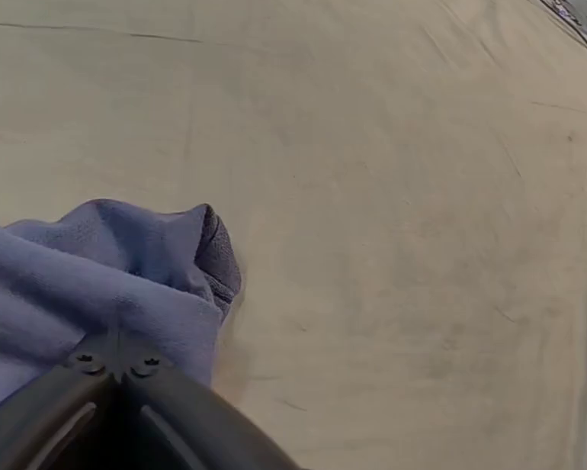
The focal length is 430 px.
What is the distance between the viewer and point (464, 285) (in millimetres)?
182

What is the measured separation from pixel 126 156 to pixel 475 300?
0.530ft

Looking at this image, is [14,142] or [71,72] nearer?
[14,142]

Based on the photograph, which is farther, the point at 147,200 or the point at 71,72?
the point at 71,72

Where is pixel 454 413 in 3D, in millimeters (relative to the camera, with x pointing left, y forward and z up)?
(-61, 146, -63)

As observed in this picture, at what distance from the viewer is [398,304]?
16.7cm

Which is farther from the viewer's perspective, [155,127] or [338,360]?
[155,127]

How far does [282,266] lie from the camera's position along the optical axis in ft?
0.53

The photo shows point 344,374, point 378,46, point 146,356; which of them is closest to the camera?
point 146,356

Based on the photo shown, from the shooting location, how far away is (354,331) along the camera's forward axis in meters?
0.15

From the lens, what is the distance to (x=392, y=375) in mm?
149

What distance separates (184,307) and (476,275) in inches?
5.28

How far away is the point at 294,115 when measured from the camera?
8.69 inches

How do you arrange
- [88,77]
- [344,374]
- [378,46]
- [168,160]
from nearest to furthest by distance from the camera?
[344,374] → [168,160] → [88,77] → [378,46]

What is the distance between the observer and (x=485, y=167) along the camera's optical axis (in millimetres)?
240

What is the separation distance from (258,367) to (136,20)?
23.1cm

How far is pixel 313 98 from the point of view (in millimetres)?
235

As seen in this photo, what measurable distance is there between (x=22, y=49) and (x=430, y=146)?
0.24 m

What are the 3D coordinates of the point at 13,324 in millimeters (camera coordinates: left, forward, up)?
(65, 89, -25)

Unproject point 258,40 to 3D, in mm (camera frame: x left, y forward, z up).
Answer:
(17, 264, 124)

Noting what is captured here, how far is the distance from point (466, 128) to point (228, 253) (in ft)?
0.62

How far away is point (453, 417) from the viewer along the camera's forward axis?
14.5cm

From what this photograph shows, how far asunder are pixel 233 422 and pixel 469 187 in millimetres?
189
